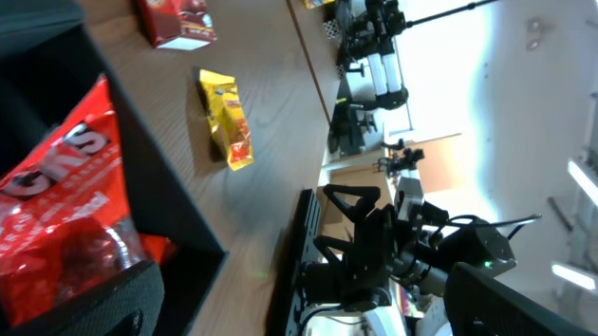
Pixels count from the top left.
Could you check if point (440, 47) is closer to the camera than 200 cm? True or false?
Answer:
False.
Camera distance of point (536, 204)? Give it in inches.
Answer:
The camera sees point (536, 204) at a depth of 145.6 in.
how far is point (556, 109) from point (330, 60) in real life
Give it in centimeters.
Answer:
In the real scene, point (330, 60) and point (556, 109) are separated by 336.4 cm, point to point.
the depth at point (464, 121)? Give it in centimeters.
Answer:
The distance between the lens and point (464, 121) is 350.2 cm.
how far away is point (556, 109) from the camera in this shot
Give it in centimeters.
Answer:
The distance from the camera to point (556, 109) is 321.5 cm.
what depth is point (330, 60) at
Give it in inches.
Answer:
The z-distance from the camera to point (330, 60) is 43.9 in.
